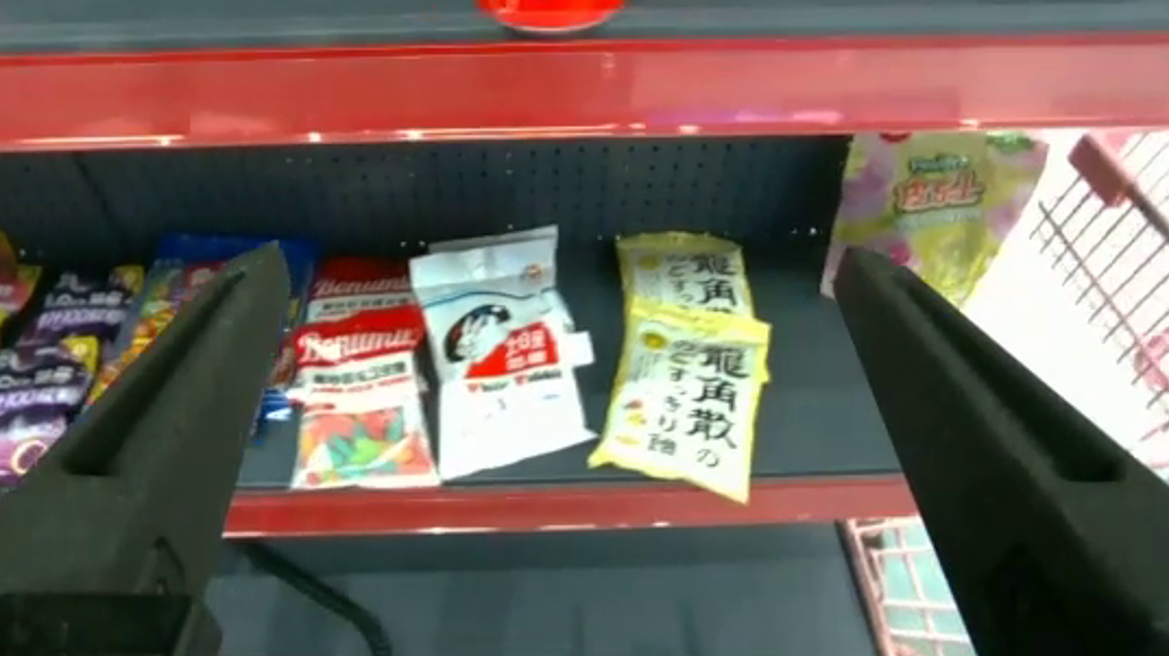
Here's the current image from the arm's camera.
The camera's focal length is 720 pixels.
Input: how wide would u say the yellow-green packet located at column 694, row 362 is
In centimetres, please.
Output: 12.5 centimetres
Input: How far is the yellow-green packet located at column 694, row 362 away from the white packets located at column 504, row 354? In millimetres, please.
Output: 177 millimetres
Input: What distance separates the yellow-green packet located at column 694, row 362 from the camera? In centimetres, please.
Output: 67.1 centimetres
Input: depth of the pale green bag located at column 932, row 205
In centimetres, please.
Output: 66.9 centimetres
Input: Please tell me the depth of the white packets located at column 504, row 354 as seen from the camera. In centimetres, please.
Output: 66.1 centimetres
